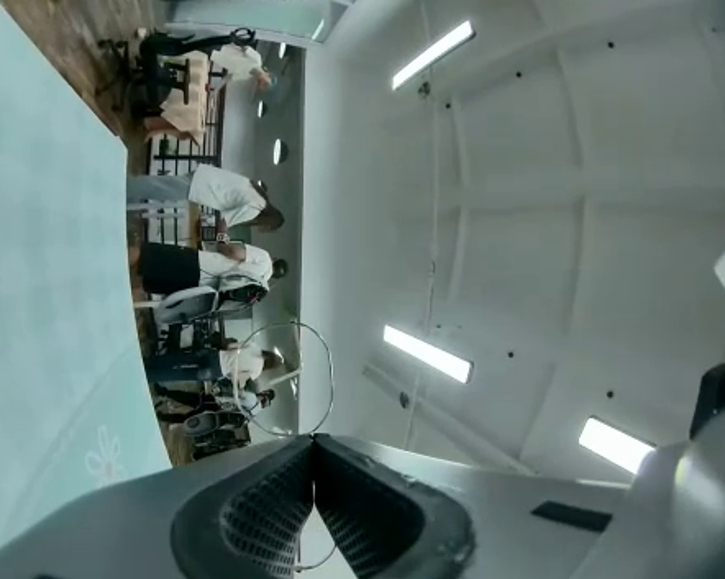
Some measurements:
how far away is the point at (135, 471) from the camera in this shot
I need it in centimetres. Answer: 28.7 centimetres
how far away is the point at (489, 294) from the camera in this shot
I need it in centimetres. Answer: 291.6 centimetres
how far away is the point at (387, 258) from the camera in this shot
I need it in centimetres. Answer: 423.7 centimetres
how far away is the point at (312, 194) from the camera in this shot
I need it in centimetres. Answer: 346.1 centimetres
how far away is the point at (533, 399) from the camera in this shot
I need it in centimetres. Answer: 229.3 centimetres
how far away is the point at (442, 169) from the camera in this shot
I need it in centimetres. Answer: 341.8 centimetres
